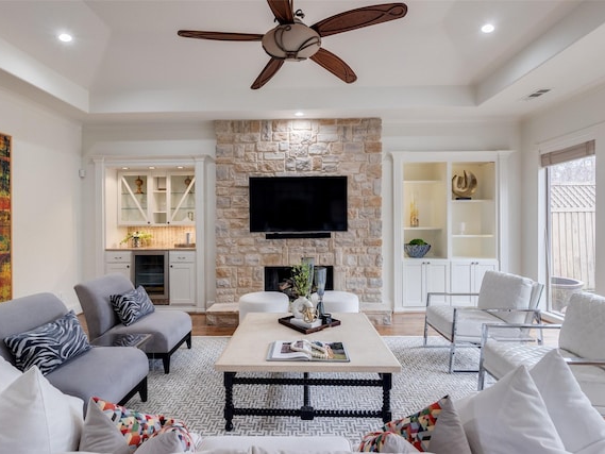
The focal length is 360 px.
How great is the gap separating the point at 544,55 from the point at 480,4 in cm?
75

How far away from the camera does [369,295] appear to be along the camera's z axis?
4.99 meters

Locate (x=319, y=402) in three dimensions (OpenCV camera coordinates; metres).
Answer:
(0.12, 1.26, 2.56)

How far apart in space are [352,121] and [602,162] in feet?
9.16

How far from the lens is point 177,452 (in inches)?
37.7

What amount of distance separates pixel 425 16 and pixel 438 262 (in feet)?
10.2

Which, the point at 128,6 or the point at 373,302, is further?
the point at 373,302

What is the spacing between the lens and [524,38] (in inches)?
138

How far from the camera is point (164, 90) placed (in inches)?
179

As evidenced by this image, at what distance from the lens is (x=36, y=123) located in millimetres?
4331

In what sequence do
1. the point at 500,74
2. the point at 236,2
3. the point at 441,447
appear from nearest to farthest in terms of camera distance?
1. the point at 441,447
2. the point at 236,2
3. the point at 500,74

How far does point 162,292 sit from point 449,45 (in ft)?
16.3

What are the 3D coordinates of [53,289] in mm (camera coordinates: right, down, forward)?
(-3300, 833, 4631)

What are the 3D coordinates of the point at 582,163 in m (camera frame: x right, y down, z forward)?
(3.27, -0.75, 4.29)

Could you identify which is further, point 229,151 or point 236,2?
point 229,151

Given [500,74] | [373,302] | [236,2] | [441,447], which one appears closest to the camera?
[441,447]

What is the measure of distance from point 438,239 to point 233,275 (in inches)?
123

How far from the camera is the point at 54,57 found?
149 inches

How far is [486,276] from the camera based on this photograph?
3.58 metres

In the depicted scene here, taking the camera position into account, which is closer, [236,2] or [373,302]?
[236,2]

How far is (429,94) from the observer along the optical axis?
4.51 meters

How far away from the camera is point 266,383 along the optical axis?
2286mm

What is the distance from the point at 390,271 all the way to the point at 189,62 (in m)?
3.81
